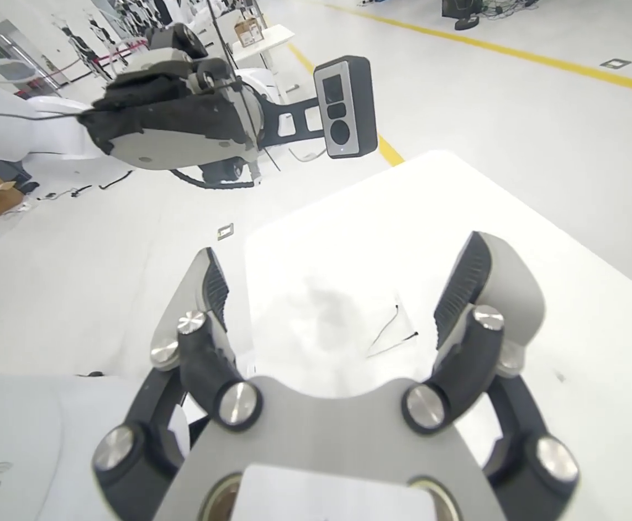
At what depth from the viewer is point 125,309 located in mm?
1726

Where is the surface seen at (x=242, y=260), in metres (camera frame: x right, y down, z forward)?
(-0.460, -0.014, 1.619)

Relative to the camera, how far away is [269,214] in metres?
1.79

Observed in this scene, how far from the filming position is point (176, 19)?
1.88 m

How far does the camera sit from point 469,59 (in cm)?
204.4

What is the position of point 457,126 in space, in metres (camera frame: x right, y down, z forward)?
(1.053, -1.003, 1.640)

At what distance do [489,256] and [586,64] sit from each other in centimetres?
285.0

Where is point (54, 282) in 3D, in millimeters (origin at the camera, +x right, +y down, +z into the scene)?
(-2048, 143, 2144)

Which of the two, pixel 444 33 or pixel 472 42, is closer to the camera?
pixel 472 42

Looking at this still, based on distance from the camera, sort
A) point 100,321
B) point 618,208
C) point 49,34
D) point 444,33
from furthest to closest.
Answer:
point 49,34 > point 444,33 > point 100,321 > point 618,208

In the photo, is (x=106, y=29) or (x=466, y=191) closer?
(x=466, y=191)

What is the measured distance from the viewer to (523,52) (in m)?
1.83

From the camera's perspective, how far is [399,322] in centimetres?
42.8

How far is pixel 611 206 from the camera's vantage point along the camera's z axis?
1.03m

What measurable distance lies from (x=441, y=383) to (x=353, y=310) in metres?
0.41

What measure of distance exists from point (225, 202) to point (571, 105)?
2591 millimetres

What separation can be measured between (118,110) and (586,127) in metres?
2.21

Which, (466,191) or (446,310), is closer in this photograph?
(446,310)

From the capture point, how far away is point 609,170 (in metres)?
1.11

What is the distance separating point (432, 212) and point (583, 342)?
313 millimetres

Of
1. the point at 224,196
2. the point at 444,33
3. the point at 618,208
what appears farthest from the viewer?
the point at 444,33

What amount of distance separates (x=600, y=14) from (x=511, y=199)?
332.3 cm

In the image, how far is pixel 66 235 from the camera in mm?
2517
